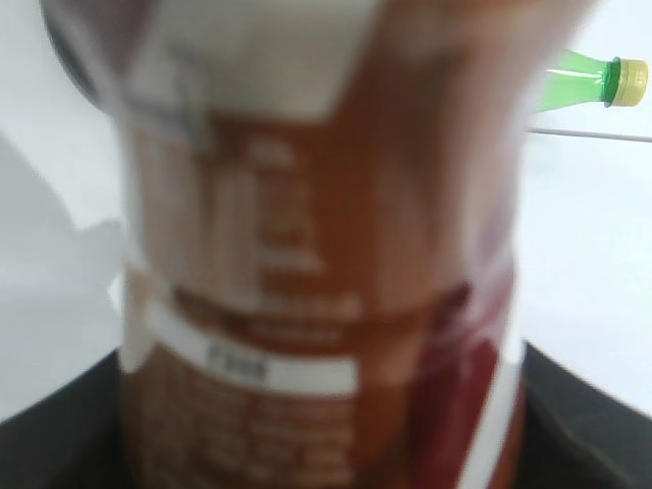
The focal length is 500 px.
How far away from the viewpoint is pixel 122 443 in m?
0.067

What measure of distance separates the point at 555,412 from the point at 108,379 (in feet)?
0.225

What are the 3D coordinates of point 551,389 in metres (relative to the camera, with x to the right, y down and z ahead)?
(0.034, 0.025, 0.078)

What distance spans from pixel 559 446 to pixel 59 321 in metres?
0.148

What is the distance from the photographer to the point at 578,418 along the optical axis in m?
0.070

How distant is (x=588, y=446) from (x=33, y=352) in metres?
0.150

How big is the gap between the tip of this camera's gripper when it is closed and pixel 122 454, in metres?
0.060

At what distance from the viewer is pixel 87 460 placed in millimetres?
60

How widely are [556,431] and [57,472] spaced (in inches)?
2.42

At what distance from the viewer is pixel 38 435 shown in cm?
6.6

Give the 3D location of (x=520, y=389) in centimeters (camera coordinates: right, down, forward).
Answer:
(3.0, 2.5, 7.8)

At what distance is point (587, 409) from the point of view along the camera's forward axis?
72 millimetres

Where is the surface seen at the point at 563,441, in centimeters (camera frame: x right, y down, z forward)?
(3.0, 2.7, 6.4)

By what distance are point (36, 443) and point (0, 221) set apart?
0.103 meters

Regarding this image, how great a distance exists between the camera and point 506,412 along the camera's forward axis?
0.076 m

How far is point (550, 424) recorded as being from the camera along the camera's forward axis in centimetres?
6.8

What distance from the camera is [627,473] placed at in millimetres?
55

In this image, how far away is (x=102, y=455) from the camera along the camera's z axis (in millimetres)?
62

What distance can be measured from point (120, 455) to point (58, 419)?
12mm
